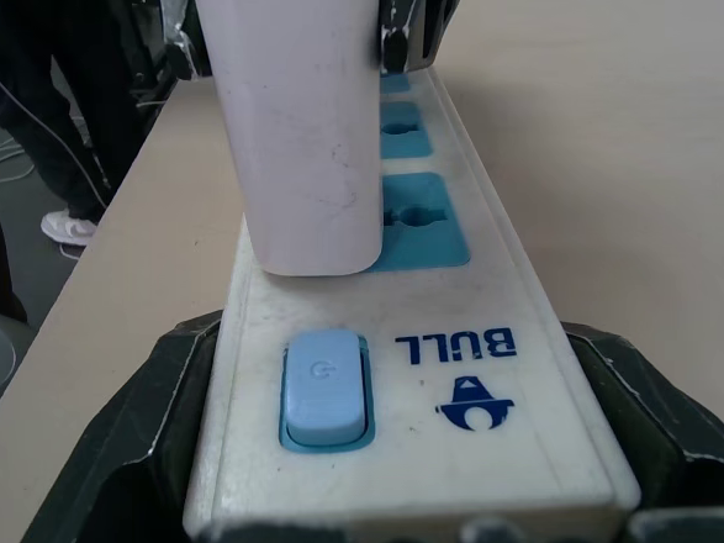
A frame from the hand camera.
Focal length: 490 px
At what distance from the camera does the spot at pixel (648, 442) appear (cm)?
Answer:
6.4 cm, roughly.
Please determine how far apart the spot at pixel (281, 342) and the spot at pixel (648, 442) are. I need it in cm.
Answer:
I get 5.2 cm.
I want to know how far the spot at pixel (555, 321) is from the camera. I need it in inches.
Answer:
It's about 3.0 in away.
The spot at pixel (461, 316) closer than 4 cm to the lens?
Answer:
No
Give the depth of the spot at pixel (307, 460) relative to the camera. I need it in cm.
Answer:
6.2 cm, roughly.
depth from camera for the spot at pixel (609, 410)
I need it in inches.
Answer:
Approximately 2.8 in.
